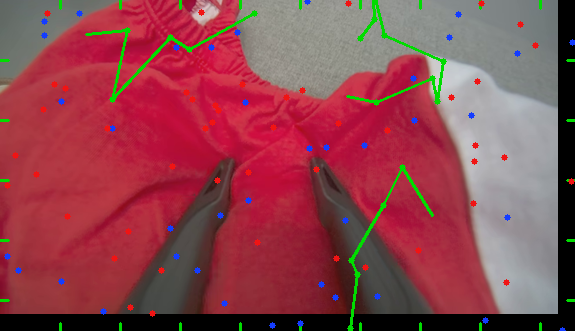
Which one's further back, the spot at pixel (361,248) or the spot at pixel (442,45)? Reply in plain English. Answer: Comparing the spot at pixel (361,248) with the spot at pixel (442,45), the object at greater depth is the spot at pixel (442,45).
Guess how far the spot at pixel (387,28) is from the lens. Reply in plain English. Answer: The picture puts the spot at pixel (387,28) at a depth of 132 mm.
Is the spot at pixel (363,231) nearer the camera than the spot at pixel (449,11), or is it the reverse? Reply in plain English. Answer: Looking at the spot at pixel (363,231) and the spot at pixel (449,11), the camera sits closer to the spot at pixel (363,231).
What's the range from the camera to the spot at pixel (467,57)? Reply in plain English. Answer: The range from the camera to the spot at pixel (467,57) is 119 mm.
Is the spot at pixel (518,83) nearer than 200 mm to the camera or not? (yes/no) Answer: yes
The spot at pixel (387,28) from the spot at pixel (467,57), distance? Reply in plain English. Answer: A straight line from the spot at pixel (387,28) to the spot at pixel (467,57) would be 49 mm long.
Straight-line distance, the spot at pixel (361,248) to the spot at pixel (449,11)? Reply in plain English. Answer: Measured point to point, the spot at pixel (361,248) and the spot at pixel (449,11) are 171 mm apart.
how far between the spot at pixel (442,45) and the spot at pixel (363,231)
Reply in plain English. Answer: The direct distance between the spot at pixel (442,45) and the spot at pixel (363,231) works out to 125 mm.
